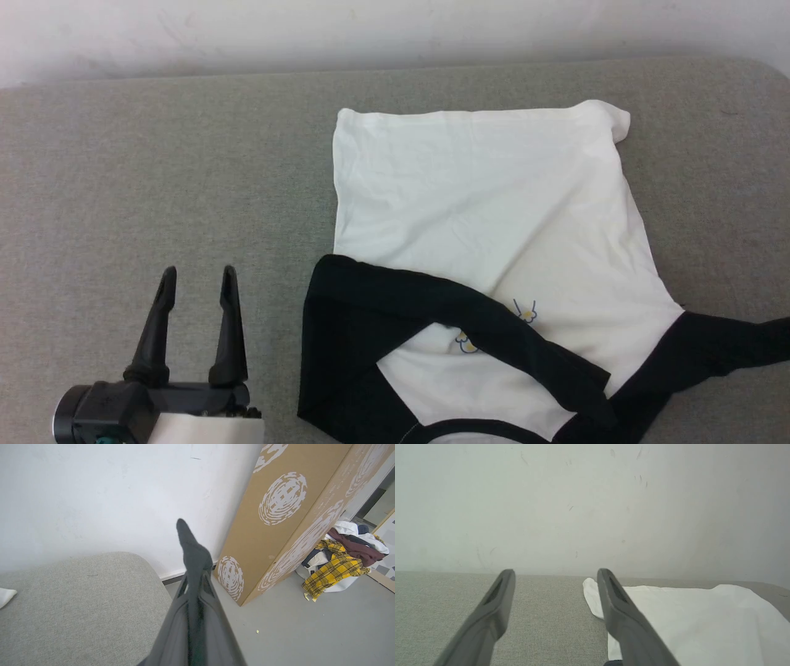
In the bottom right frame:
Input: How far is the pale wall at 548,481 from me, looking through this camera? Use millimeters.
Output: Estimated at 479 millimeters.
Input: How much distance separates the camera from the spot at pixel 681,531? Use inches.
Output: About 24 inches from the camera.
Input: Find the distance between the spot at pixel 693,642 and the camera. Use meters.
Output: 0.31 meters from the camera.
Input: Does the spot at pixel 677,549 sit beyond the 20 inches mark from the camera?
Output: yes
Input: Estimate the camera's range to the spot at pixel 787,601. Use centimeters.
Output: That's 49 centimeters.
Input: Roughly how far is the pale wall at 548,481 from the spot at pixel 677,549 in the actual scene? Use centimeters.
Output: That's roughly 41 centimeters.
